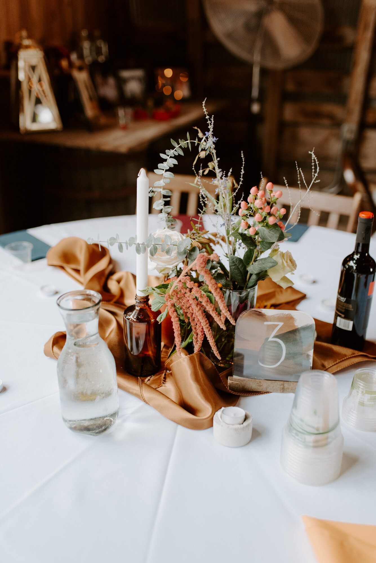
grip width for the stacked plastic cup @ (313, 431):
8 cm
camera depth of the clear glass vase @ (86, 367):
100 cm
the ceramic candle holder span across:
6 cm
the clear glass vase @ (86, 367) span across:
8 cm
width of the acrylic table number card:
13 cm
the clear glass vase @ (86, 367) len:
20 cm
